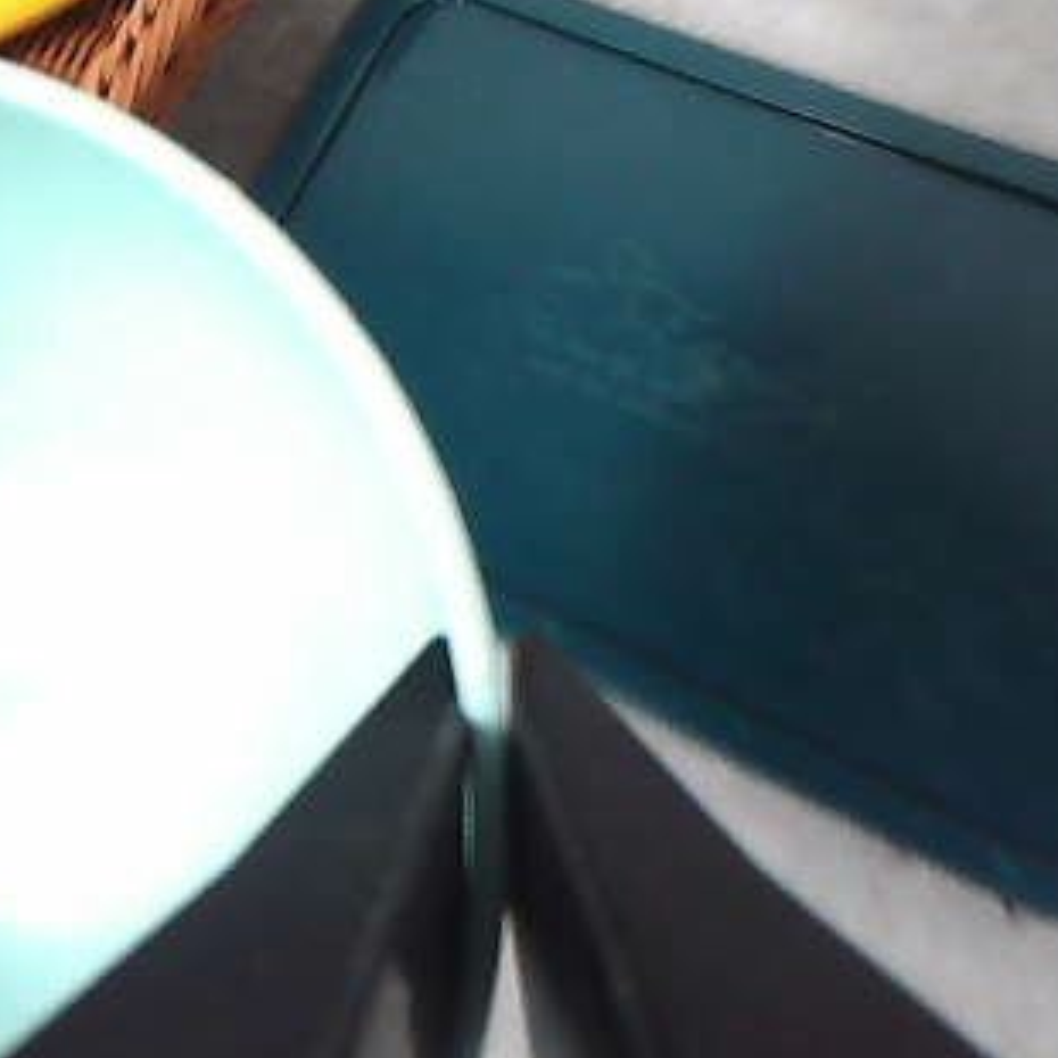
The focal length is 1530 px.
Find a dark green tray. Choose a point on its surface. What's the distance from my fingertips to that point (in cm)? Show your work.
Where the fingertips would meet: at (493, 686), depth ≈ 12.3 cm
Dark green tray: at (906, 441), depth ≈ 35.9 cm
Ahead = object depth - fingertip depth = 35.9 - 12.3 = 23.6 cm
Right of the fingertips ≈ 9.8 cm
Down from the fingertips ≈ 0.0 cm
Distance = sqrt(ahead^2 + right^2 + down^2) = sqrt(23.6^2 + 9.8^2 + 0.0^2) = 25.6 cm
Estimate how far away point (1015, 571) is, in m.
0.344
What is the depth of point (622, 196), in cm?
39.6
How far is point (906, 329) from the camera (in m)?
0.369
